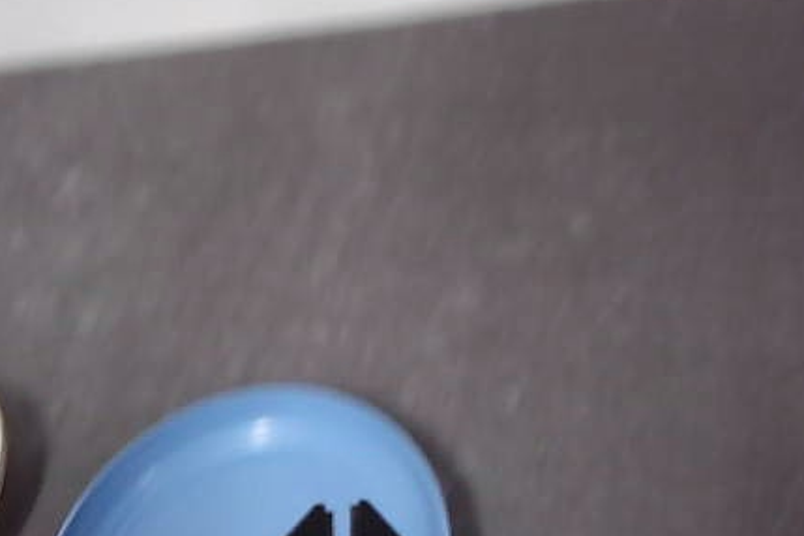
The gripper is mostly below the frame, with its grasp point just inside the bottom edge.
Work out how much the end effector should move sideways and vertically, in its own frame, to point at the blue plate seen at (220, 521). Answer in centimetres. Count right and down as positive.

[-6.0, 17.6]

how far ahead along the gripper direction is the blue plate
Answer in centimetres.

26.3

